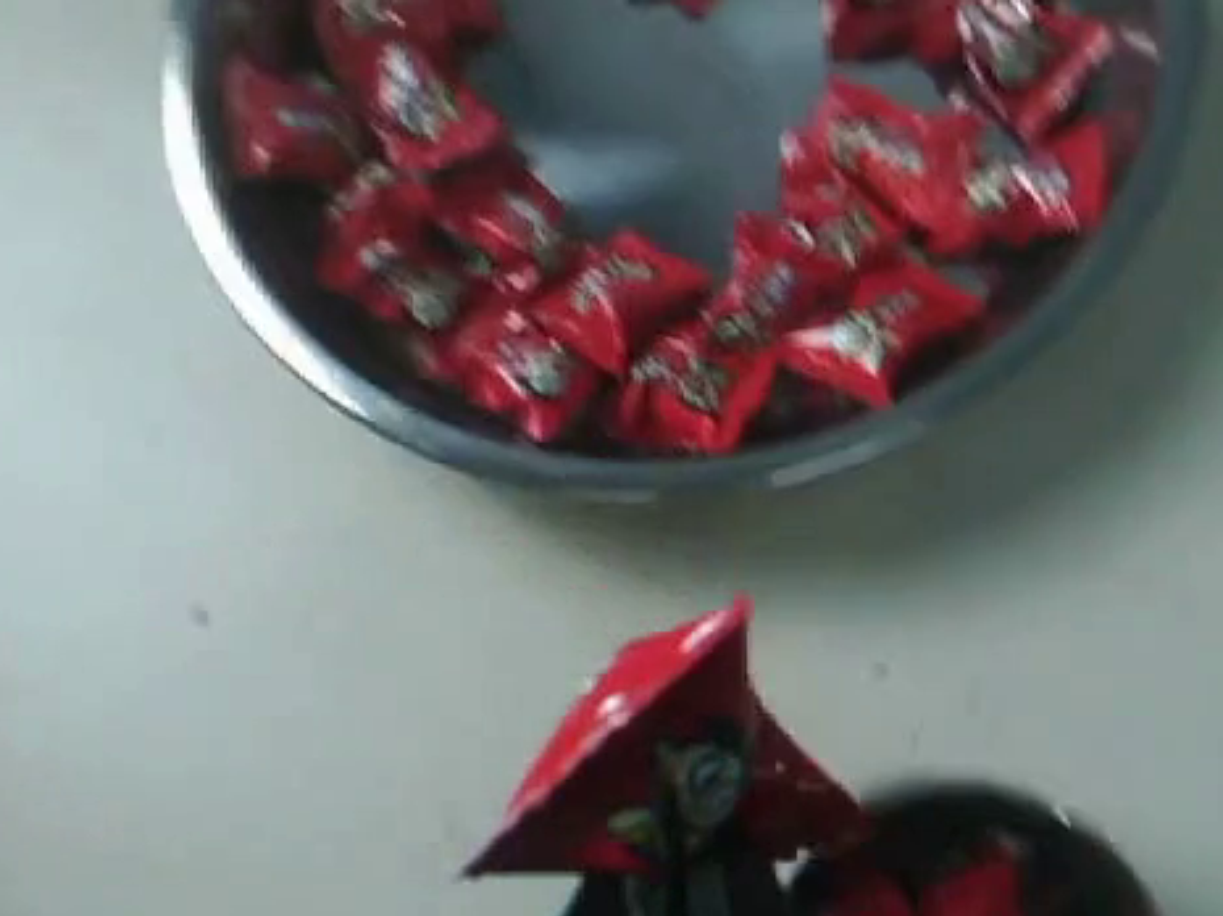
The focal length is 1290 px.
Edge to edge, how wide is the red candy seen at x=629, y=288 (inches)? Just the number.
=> 1.3
